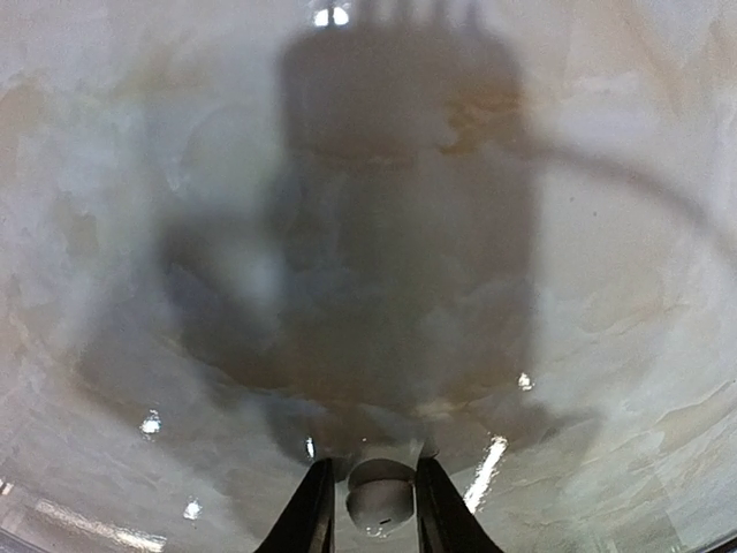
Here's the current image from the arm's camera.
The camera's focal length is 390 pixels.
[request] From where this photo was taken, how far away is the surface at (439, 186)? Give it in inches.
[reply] 2.3
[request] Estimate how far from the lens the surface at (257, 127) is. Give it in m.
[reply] 0.055
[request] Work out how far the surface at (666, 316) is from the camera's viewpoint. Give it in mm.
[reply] 72
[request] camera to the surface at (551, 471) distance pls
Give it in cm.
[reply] 9.7
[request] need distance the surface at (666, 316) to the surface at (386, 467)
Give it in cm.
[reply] 7.7
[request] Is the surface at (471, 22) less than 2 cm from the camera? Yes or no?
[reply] No
